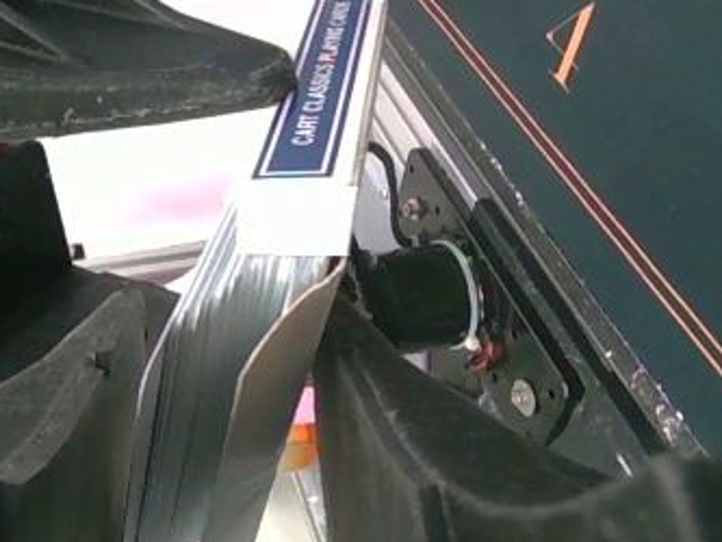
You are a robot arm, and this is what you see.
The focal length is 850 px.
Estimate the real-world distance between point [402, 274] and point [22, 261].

Roughly 302 mm

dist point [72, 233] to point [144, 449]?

Roughly 703 mm

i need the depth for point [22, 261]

Roughly 207 mm

